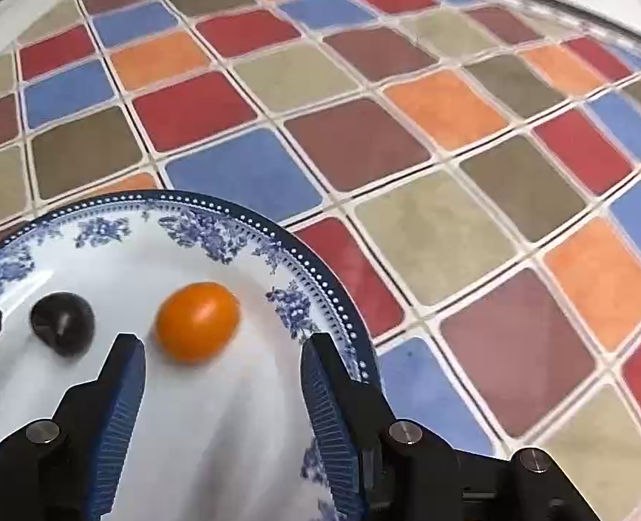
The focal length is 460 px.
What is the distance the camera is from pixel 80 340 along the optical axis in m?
0.17

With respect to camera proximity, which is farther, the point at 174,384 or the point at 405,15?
the point at 405,15

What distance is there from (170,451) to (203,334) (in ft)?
0.16

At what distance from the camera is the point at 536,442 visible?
0.18 meters

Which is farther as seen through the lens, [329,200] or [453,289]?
[329,200]

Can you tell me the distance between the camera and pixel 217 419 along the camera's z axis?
17.1 centimetres

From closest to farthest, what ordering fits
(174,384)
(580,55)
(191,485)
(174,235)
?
(191,485) → (174,384) → (174,235) → (580,55)

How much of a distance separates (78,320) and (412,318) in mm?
146

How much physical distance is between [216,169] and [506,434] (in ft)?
0.66

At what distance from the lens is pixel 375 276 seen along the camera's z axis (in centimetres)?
21.6

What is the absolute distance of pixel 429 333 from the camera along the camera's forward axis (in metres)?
0.20

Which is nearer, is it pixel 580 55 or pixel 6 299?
pixel 6 299

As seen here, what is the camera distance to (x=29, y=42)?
32.4 cm

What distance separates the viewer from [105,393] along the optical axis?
0.285 ft

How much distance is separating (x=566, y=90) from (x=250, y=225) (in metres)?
0.28

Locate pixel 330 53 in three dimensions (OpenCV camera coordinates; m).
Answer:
(0.012, -0.151, 0.314)

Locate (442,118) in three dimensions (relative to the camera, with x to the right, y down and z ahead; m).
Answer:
(0.082, -0.089, 0.281)

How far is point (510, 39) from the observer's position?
350 mm

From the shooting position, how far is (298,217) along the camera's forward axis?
0.759 ft

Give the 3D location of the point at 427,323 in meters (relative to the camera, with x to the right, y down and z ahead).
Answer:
(0.050, 0.029, 0.205)

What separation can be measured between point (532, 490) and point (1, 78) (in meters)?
0.43

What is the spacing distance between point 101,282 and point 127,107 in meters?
0.14

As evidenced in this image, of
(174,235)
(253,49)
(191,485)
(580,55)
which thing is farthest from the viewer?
(580,55)
